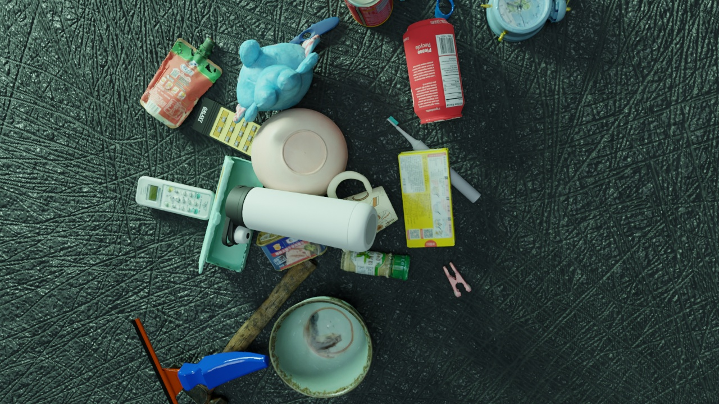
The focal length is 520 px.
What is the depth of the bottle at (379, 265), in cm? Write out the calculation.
Opposite edges: (341, 259), (409, 268)
Physical span parallel to the image plane ≈ 11.0 cm
Span in pixels = √((409 − 341)² + (268 − 259)²) = 69 px
Distance = focal length × physical span / span in pixels = 520 × 11.0 / 69 = 82.9 cm
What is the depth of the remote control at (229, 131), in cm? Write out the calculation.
Opposite edges: (196, 112), (253, 139)
Physical span parallel to the image plane ≈ 10.2 cm
Span in pixels = √((253 − 196)² + (139 − 112)²) = 63 px
Distance = focal length × physical span / span in pixels = 520 × 10.2 / 63 = 84.2 cm
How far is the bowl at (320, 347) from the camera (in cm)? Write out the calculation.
Opposite edges: (268, 348), (372, 348)
Physical span parallel to the image plane ≈ 16.7 cm
Span in pixels = 372 − 268 = 104 px
Distance = focal length × physical span / span in pixels = 520 × 16.7 / 104 = 83.5 cm
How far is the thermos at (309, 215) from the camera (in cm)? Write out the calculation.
Opposite edges: (225, 215), (377, 222)
Physical span parallel to the image plane ≈ 22.0 cm
Span in pixels = √((377 − 225)² + (222 − 215)²) = 152 px
Distance = focal length × physical span / span in pixels = 520 × 22.0 / 152 = 75.3 cm
